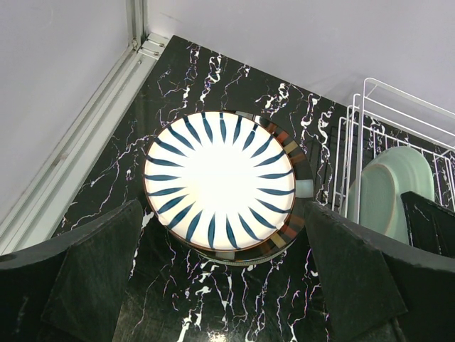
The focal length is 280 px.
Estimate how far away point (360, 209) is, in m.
0.399
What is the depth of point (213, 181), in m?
0.370
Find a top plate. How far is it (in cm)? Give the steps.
Position in the image: (220, 178)
Edge pixels: (145, 181), (294, 181)
Size in the image = 294 - 145 = 149 px
Real size: about 19.8 cm
Distance = focal length * real size / size in the image = 280 * 19.8 / 149 = 37.2 cm
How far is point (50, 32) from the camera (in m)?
0.369
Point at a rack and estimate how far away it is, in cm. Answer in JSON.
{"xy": [414, 124], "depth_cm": 62.7}
